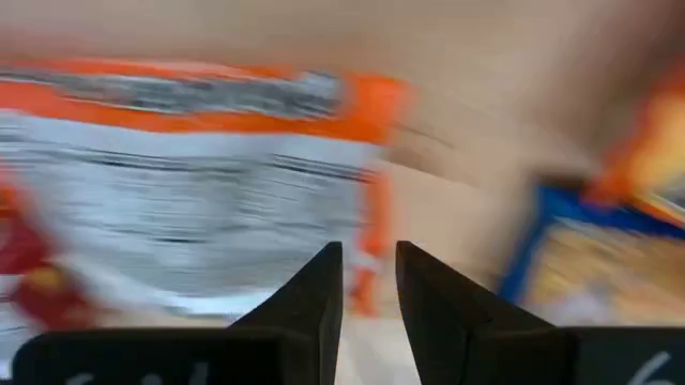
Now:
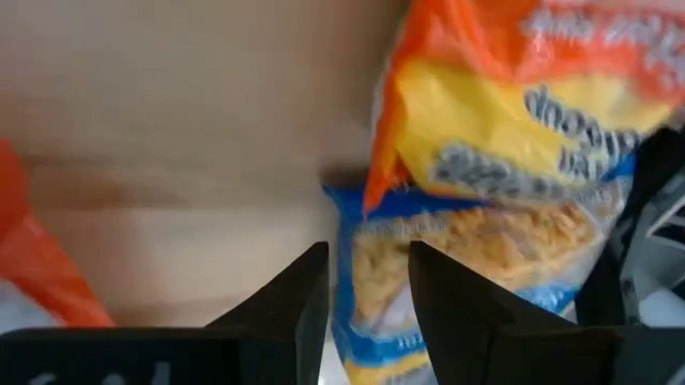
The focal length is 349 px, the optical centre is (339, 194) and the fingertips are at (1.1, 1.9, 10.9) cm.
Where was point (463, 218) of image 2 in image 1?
[664, 244]
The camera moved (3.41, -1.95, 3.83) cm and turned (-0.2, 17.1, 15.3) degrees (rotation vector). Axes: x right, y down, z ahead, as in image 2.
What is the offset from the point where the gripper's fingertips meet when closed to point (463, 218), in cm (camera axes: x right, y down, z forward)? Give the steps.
Same point in image 1: (664, 244)
Lens distortion: small
Corrected for the turn = (664, 244) rotated by (0.2, -17.1, -15.3) degrees = (510, 175)
Disparity in x = 510 - 463 = 47 px
Pixels from centre = 510 - 339 = 171 px
Depth = (focal length × move right - pixels from centre × move ahead) / disparity = (349 × 3.41 - 171 × 3.83) / 47 = (1190.09 - 654.93) / 47 = 535.16 / 47 = 11.4 cm
Right of the camera = (x - centre x) × depth / focal length = (463 - 339) × 11.4 / 349 = 4.1 cm
Down from the camera = (y - centre y) × depth / focal length = (218 - 194) × 11.4 / 349 = 0.8 cm
Offset = (right, down, depth) - fingertips = (4.1, 0.8, 11.4) - (1.1, 1.9, 10.9) = (3.0, -1.1, 0.5) cm
Would closing now pinch that exact spot? maybe
